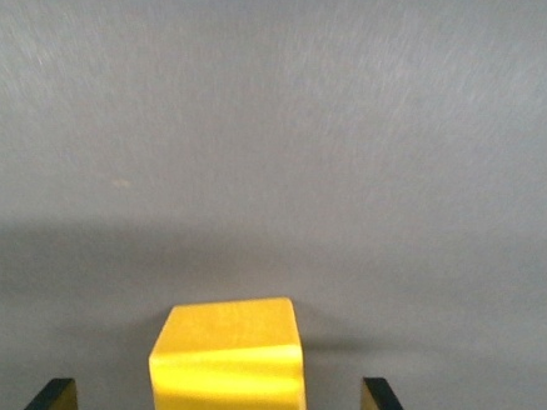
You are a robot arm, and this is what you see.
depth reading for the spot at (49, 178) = 18.9 cm
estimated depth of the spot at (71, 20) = 18.3 cm
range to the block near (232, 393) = 14.8 cm
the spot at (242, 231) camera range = 19.7 cm
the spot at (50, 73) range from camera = 18.4 cm
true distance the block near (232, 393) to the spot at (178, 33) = 13.3 cm
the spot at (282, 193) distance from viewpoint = 19.6 cm
